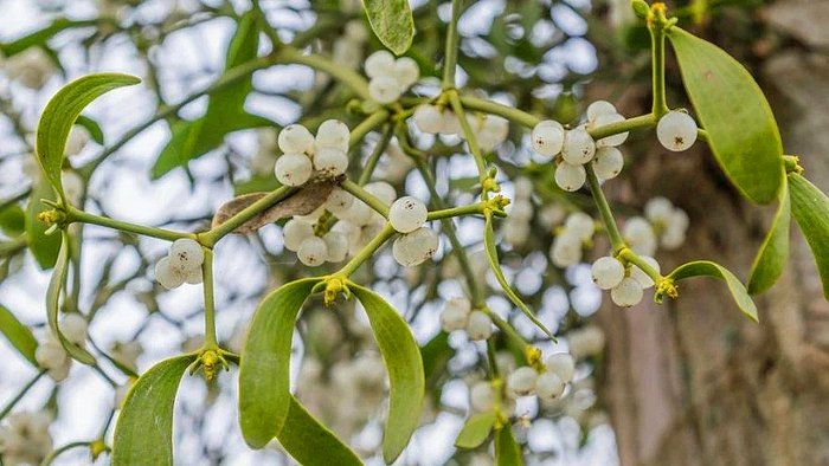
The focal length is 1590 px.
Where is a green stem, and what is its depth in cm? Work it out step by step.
Pixel: (123, 225)
Endpoints: (66, 213), (194, 237)
Apparent size = √((194 − 66)² + (237 − 213)²) = 130 px
Real size ≈ 2.8 cm
Depth = focal length × real size ÷ apparent size = 1590 × 2.8 ÷ 130 = 34.2 cm
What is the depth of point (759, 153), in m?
0.297
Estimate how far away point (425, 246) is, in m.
0.346
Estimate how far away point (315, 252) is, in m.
0.373
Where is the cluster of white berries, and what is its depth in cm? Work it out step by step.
Pixel: (582, 147)
Endpoints: (537, 151), (627, 135)
Apparent size = √((627 − 537)² + (151 − 135)²) = 91 px
Real size ≈ 2.0 cm
Depth = focal length × real size ÷ apparent size = 1590 × 2.0 ÷ 91 = 34.9 cm
